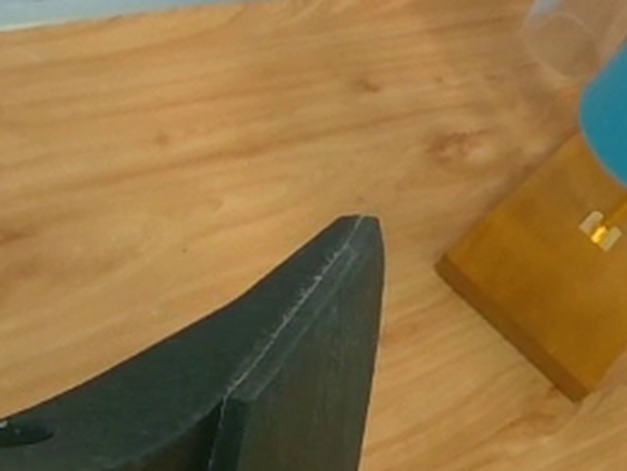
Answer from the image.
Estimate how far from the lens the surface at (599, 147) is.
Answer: roughly 482 millimetres
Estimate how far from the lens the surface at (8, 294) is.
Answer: roughly 565 millimetres
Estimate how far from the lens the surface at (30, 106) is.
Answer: roughly 627 millimetres
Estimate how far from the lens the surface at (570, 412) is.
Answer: roughly 618 millimetres
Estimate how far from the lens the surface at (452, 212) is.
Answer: roughly 672 millimetres
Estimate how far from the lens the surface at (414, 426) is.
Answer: roughly 586 millimetres
